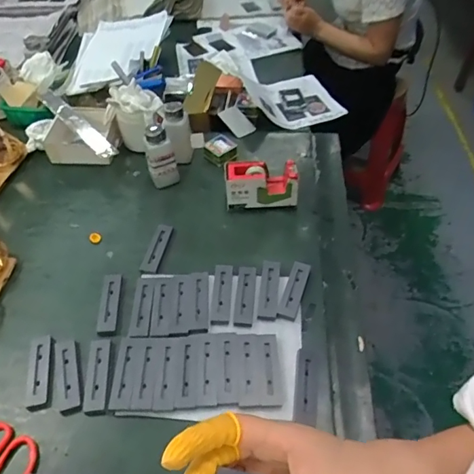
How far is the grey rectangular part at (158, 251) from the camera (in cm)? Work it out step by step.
Endpoints: (166, 225), (146, 273)
Actual span ≈ 9.4 cm
Span in the image = √((166 − 146)² + (273 − 225)²) = 52 px
Focal length ≈ 450 px
Depth = focal length × actual span ÷ span in the image = 450 × 9.4 ÷ 52 = 81.3 cm
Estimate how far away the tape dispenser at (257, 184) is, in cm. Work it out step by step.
Endpoints: (225, 185), (298, 184)
Actual span ≈ 14.1 cm
Span in the image = √((298 − 225)² + (185 − 184)²) = 73 px
Depth = focal length × actual span ÷ span in the image = 450 × 14.1 ÷ 73 = 86.9 cm
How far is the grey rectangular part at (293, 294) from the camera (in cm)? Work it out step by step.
Endpoints: (301, 262), (284, 317)
Actual span ≈ 9.5 cm
Span in the image = √((301 − 284)² + (317 − 262)²) = 58 px
Depth = focal length × actual span ÷ span in the image = 450 × 9.5 ÷ 58 = 73.7 cm
